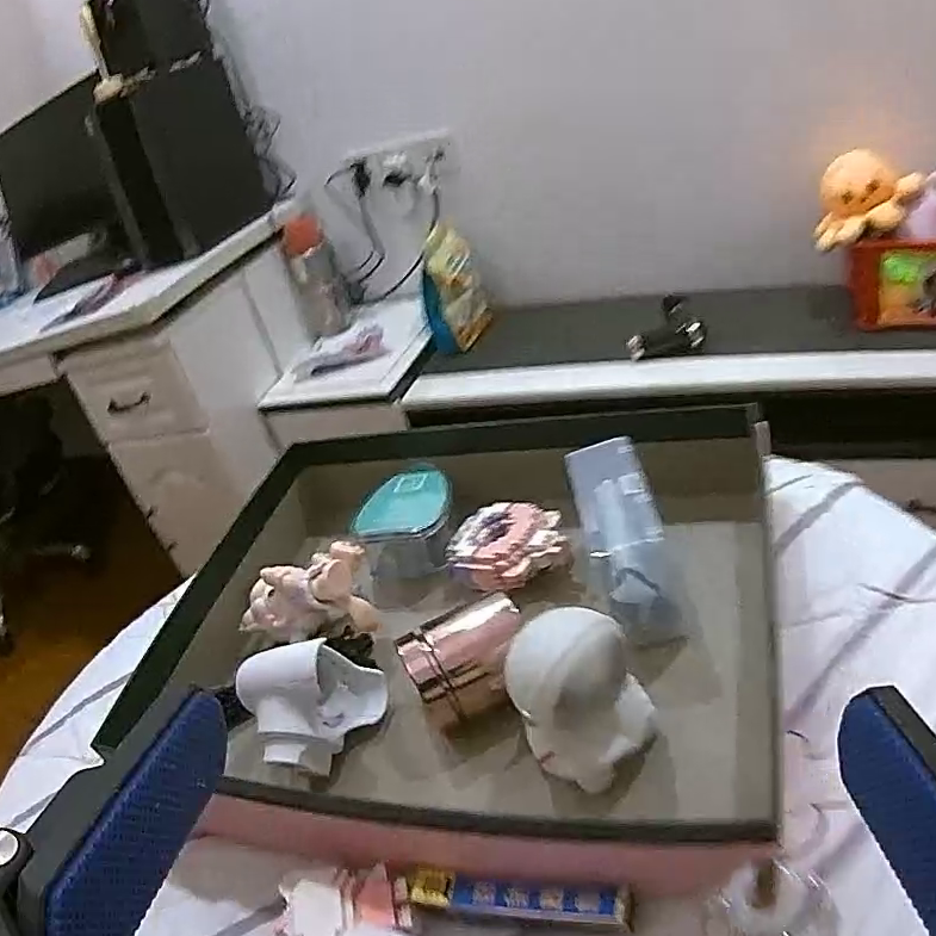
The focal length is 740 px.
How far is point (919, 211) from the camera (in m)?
1.017
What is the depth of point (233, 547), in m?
0.383
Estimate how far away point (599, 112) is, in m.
1.238
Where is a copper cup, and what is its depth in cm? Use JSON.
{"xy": [452, 659], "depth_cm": 29.2}
